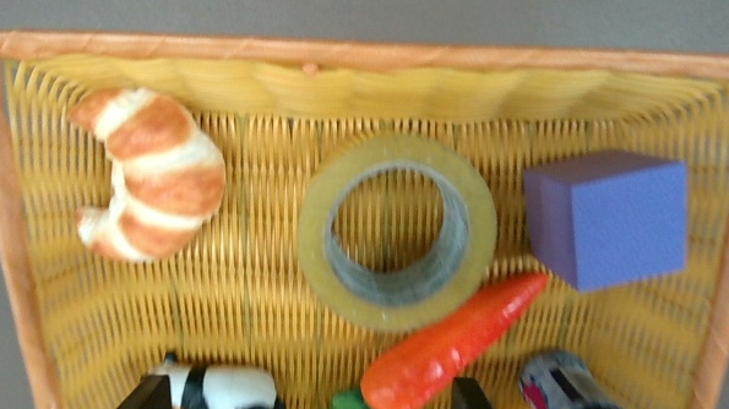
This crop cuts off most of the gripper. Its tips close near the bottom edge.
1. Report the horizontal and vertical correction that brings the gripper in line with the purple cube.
right by 149 mm / up by 62 mm
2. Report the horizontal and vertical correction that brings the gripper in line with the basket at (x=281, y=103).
left by 25 mm / up by 123 mm
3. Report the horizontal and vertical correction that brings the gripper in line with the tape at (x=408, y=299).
right by 50 mm / up by 8 mm
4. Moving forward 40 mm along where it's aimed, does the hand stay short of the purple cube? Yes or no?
yes
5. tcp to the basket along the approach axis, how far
123 mm
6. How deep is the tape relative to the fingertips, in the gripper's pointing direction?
118 mm
